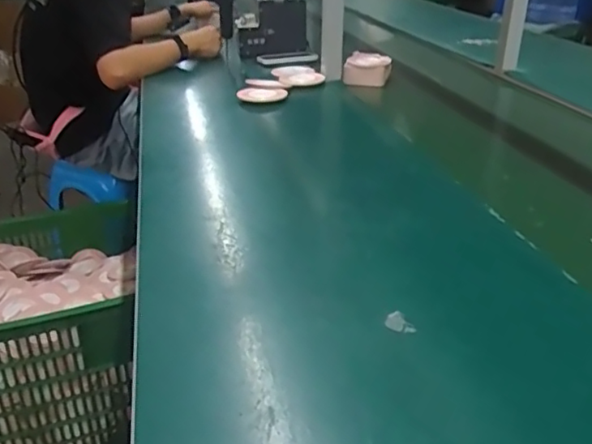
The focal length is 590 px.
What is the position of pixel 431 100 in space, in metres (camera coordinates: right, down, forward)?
(0.348, -0.310, 1.500)

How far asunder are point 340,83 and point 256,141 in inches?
9.24

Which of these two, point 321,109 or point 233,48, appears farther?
point 233,48

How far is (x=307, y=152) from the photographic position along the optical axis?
4.688ft

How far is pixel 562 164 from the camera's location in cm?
134.3

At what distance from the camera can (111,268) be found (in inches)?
58.33

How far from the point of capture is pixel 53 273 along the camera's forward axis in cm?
150.0

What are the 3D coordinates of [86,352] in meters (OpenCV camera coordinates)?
(-0.429, 0.266, 1.199)

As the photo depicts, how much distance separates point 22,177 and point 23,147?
0.11 m

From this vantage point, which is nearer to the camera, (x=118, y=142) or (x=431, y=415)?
(x=431, y=415)

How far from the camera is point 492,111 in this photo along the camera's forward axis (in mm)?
1459

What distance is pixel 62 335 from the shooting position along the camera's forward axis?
1.14 m

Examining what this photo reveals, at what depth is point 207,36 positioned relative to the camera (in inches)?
59.54

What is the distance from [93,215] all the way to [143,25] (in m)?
0.58

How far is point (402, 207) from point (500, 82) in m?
0.84

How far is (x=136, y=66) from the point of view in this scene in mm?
1359

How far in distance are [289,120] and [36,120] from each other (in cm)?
74.9

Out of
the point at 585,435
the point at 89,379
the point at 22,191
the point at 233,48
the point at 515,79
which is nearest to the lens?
the point at 585,435

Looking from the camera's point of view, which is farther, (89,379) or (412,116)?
(412,116)

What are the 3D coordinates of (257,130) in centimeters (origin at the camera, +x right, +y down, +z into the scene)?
(-9.0, -21.4, 136.6)

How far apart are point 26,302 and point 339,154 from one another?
772 mm

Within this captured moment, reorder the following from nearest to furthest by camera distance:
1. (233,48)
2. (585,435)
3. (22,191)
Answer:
(585,435) < (233,48) < (22,191)

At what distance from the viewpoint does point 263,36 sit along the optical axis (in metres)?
1.53
